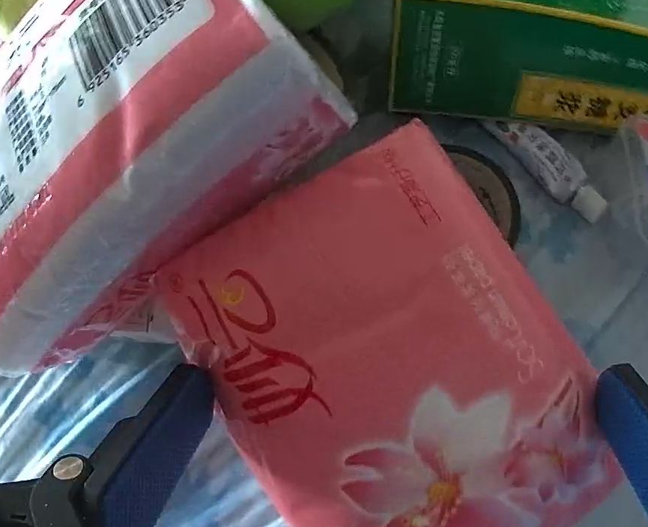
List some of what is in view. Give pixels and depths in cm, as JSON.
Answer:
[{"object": "pink flowered tissue pack", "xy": [385, 343], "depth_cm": 10.9}, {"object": "dark tape roll", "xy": [490, 186], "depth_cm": 16.6}]

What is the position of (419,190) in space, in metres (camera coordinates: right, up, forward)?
(0.025, 0.019, 0.117)

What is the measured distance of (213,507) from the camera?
0.149m

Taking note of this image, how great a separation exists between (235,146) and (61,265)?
5.2 centimetres

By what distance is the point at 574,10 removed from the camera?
13.2cm

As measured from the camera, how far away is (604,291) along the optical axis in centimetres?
15.7

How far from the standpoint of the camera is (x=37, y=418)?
16.5cm

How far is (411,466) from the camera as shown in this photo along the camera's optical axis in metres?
0.102

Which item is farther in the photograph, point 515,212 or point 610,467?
point 515,212

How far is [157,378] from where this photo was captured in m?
0.166

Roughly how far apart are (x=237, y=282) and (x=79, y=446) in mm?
114

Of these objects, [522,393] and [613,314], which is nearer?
[522,393]

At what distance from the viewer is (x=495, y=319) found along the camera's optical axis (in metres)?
0.107

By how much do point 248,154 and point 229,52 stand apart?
25 millimetres

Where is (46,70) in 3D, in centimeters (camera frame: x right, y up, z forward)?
(-7.3, 4.6, 9.5)

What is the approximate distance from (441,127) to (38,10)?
0.157m

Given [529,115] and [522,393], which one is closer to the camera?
[522,393]

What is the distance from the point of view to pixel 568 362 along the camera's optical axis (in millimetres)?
102
